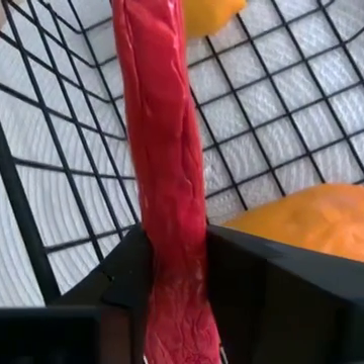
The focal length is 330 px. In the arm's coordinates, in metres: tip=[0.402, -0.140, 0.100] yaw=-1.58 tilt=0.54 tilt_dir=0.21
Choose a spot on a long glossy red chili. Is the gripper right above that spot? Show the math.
Long glossy red chili: pixel (163, 192)
Going straight down, the gripper lands at: (175, 238)
Gap right in the picture: about -0.002 m
Gap up in the picture: about 0.012 m
Picture right, in the arm's axes = (cos(yaw), sin(yaw)) = (cos(-1.58), sin(-1.58)) = (-0.009, -1.000)
Picture up, in the arm's axes = (-sin(yaw), cos(yaw)) = (1.000, -0.009)
Move = gap right * picture right + gap up * picture up = -0.002 * (-0.009, -1.000) + 0.012 * (1.000, -0.009) = (0.012, 0.002) m
New position = tip + move = (0.402, -0.140) + (0.012, 0.002) = (0.414, -0.138) m
Distance to move = sqrt(0.012^2 + 0.002^2) = 0.012 m
Lined up (within 0.02 m)? 0.012 < 0.02, so yes
